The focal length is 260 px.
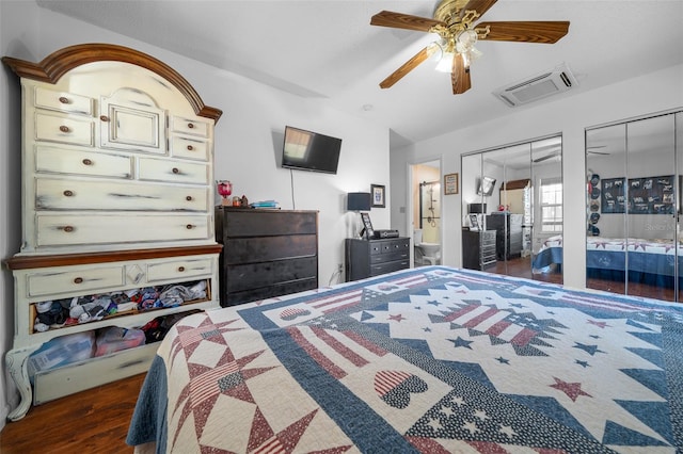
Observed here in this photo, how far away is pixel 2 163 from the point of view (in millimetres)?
1442

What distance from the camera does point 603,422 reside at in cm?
54

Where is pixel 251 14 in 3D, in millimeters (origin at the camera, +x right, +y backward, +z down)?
(-658, -1897, -1555)

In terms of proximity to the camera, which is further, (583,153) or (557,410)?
(583,153)

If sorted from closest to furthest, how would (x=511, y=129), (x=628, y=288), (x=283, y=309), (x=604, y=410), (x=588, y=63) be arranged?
(x=604, y=410) < (x=283, y=309) < (x=588, y=63) < (x=628, y=288) < (x=511, y=129)

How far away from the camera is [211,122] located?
2.13 meters

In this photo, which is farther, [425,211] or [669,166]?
[425,211]

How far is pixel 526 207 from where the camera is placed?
364 centimetres

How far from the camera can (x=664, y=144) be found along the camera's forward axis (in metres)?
2.64

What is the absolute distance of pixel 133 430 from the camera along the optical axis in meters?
0.98

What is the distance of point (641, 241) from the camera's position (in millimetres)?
2812

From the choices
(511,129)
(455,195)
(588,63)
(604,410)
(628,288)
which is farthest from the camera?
(455,195)

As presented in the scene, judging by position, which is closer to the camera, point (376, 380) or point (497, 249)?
point (376, 380)

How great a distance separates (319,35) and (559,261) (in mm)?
3706

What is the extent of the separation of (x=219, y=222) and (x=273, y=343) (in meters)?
1.79

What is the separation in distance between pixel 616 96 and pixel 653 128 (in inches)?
19.2

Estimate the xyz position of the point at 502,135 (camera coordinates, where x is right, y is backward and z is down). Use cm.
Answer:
(229, -371, -130)

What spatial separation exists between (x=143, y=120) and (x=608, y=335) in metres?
2.79

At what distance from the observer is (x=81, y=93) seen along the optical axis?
1.65 meters

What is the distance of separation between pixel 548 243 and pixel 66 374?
481cm

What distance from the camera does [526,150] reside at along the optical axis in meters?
3.54

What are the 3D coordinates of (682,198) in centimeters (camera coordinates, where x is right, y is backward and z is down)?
(339, -258, -28)

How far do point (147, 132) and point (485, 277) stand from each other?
8.69ft
